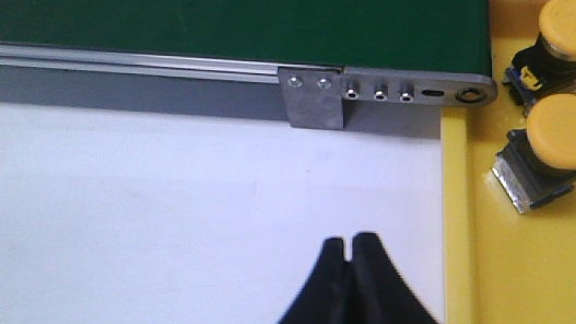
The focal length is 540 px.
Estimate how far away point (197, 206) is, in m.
0.317
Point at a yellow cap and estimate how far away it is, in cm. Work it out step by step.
Location: (566, 127)
Edge pixels: (568, 94), (568, 169)
Size in pixels = 169 - 94 = 75 px
Physical size ≈ 3.7 cm
Depth = focal length · physical size / size in pixels = 540 · 3.7 / 75 = 26.6 cm
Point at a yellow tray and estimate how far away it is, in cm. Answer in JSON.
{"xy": [574, 293], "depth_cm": 29.2}
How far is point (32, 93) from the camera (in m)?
0.349
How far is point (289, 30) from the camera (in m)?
0.284
